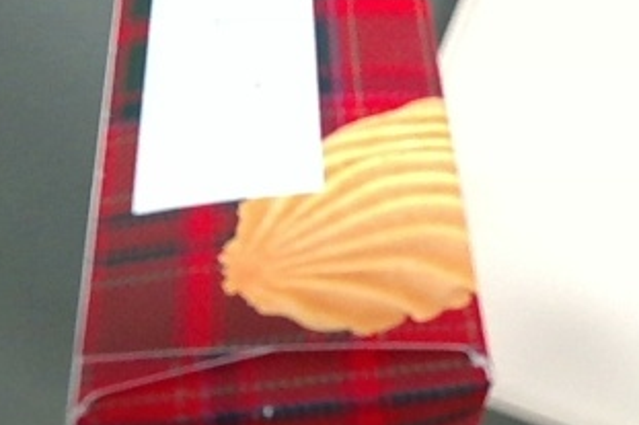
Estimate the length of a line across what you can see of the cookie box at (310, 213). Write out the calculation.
True span ≈ 3.7 cm
Edge pixels: (92, 191), (462, 229)
Apparent span = √((462 − 92)² + (229 − 191)²) = 372 px
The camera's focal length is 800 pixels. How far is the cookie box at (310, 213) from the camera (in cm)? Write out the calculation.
Depth = focal length × true span ÷ apparent span = 800 × 3.7 ÷ 372 = 8.0 cm
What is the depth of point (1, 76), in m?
0.401
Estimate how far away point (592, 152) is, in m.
0.422
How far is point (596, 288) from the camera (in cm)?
43.9
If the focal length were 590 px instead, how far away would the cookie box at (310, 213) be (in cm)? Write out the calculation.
Depth = focal length × true span ÷ apparent span = 590 × 3.7 ÷ 372 = 5.9 cm
